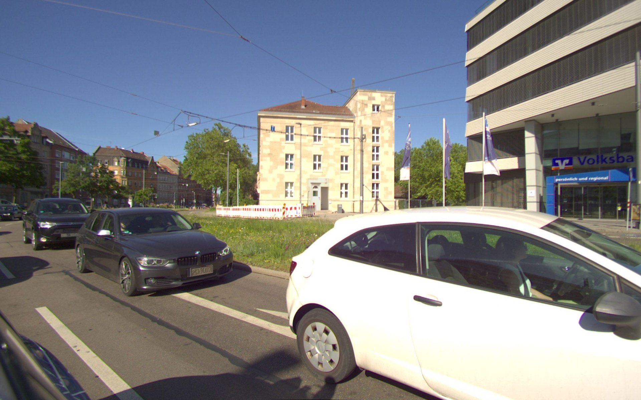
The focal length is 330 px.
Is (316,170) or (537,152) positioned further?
(316,170)

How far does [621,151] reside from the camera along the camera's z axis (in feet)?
95.1

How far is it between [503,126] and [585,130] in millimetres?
6011

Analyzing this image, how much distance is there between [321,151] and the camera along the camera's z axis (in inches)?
1689

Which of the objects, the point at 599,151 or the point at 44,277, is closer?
the point at 44,277

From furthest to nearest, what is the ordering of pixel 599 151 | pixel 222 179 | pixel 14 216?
pixel 222 179 → pixel 14 216 → pixel 599 151

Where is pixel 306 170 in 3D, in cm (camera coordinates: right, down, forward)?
(-114, -353, 4253)

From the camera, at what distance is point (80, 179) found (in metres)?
65.6

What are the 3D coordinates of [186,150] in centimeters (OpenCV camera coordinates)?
(-2479, -901, 6405)

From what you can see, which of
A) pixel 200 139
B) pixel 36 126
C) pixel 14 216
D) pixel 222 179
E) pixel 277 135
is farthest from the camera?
pixel 36 126

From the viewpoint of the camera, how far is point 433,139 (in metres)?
69.2

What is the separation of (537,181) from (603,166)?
23.7ft

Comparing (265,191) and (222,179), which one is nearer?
(265,191)

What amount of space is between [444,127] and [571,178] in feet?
39.0

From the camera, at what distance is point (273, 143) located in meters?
41.9

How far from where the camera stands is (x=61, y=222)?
1068 cm

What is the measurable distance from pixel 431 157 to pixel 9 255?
224 feet

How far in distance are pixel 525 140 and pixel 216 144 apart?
166 feet

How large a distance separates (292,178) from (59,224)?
32165 mm

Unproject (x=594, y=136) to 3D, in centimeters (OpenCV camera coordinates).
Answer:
(2281, -497, 2721)

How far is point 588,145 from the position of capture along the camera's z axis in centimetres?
2739

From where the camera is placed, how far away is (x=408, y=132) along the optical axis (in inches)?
966

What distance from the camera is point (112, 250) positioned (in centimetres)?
576
